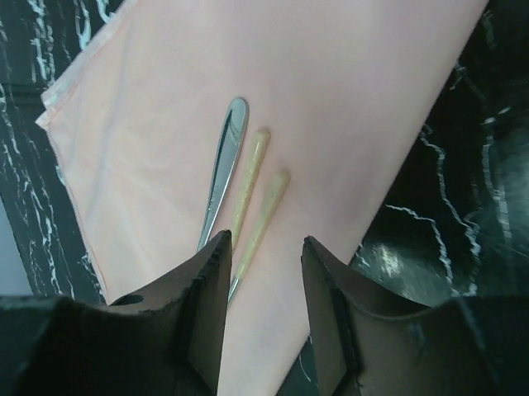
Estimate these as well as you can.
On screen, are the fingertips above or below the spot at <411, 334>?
above
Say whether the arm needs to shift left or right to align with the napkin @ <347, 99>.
right
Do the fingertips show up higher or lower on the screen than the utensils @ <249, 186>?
lower
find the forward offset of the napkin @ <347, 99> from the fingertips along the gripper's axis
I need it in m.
0.051
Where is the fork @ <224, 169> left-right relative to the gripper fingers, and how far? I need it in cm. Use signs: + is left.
+2.5
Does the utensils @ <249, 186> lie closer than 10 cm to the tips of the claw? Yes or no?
yes
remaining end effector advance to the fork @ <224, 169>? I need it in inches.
2.5
